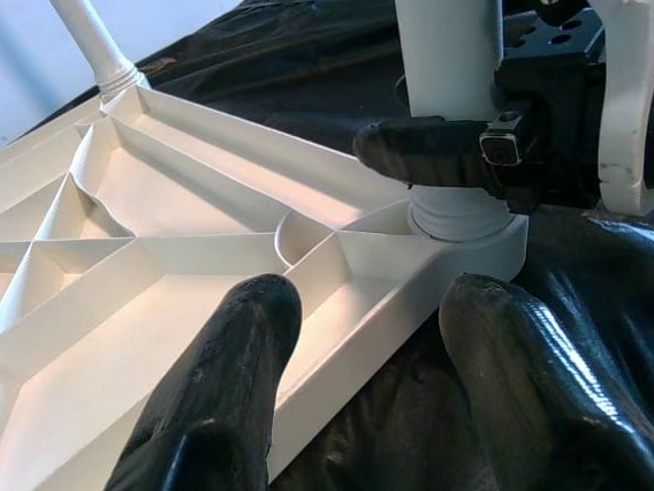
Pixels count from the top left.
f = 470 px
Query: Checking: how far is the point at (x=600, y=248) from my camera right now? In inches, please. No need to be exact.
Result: The distance between the lens and the point at (x=600, y=248) is 8 in.
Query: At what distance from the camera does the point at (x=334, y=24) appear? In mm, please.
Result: Measured from the camera, the point at (x=334, y=24) is 494 mm away.
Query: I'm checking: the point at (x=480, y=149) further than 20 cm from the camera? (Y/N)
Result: N.
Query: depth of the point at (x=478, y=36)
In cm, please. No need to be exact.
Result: Looking through the camera, the point at (x=478, y=36) is about 15 cm away.
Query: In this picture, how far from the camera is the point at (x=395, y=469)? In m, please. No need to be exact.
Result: The z-distance from the camera to the point at (x=395, y=469) is 0.17 m.
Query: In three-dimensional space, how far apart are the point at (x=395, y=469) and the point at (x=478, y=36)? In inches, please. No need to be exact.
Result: The 3D distance between the point at (x=395, y=469) and the point at (x=478, y=36) comes to 6 in.
